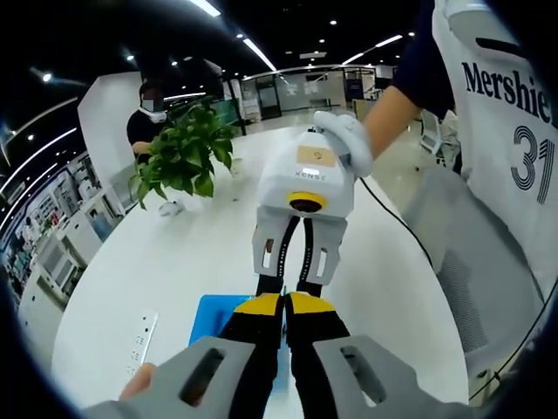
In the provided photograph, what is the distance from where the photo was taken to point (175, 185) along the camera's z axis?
1.468 feet

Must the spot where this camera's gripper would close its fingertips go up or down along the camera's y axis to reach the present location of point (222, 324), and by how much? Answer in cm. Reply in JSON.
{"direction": "down", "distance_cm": 13.9}

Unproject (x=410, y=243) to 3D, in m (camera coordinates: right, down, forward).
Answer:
(0.281, 0.069, 0.338)

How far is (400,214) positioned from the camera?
0.42 m

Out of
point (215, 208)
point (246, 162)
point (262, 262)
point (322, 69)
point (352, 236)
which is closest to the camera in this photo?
point (262, 262)

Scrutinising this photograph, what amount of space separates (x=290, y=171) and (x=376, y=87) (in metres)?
5.68

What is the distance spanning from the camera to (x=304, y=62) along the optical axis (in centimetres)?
473.5

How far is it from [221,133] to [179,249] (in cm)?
36.6

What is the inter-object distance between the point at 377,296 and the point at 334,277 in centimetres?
8.9

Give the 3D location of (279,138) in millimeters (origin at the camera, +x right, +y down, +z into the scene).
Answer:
(-30, -533, 1270)

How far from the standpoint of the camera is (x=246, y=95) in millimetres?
5627

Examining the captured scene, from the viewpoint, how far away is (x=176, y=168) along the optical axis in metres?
0.45

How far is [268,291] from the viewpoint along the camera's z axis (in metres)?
0.16

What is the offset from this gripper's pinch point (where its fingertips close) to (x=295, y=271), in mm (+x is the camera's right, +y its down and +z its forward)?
(19, 58, 233)

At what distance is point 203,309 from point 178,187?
33.7 centimetres

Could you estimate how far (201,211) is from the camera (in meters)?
0.60

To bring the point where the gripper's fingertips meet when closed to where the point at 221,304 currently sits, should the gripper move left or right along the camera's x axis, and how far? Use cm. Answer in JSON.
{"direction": "left", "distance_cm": 10.9}

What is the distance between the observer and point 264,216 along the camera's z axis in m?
0.17

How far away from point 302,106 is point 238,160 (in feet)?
20.34

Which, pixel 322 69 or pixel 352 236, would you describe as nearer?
pixel 352 236

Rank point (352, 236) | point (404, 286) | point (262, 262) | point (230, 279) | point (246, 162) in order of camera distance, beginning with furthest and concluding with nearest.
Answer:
1. point (246, 162)
2. point (352, 236)
3. point (230, 279)
4. point (404, 286)
5. point (262, 262)

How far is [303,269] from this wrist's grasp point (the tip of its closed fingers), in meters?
0.05

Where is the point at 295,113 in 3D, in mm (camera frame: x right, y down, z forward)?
(404, -3463, 5835)

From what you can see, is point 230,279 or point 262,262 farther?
point 230,279

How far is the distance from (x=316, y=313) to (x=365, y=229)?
364mm

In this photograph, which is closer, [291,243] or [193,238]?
[291,243]

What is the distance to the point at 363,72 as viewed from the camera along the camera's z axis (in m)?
4.63
